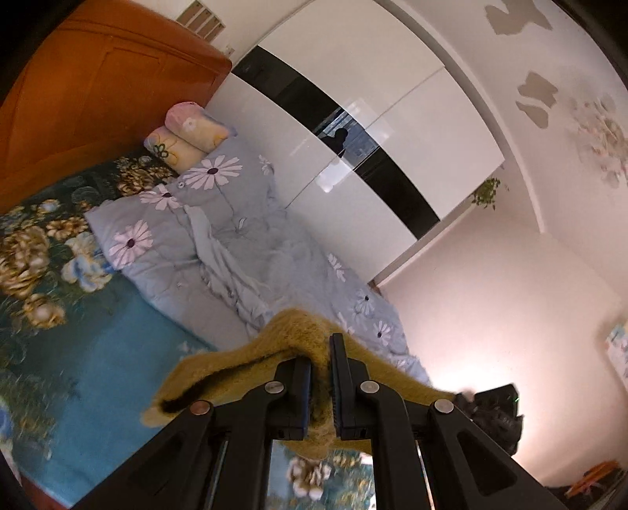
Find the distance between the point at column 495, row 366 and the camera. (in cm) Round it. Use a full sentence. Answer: Relative to the camera, the point at column 495, row 366 sits at a depth of 159 cm.
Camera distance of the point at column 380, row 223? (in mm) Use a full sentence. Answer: Measured from the camera, the point at column 380, row 223 is 1919 mm away.
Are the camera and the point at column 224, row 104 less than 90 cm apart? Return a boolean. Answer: False
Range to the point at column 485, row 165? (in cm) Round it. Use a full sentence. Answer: Relative to the camera, the point at column 485, row 165 sits at a depth of 155 cm.
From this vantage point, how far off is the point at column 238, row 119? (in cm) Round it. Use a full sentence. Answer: The distance from the camera to the point at column 238, row 119 is 141 cm.
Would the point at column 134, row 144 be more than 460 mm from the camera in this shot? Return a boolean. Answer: True
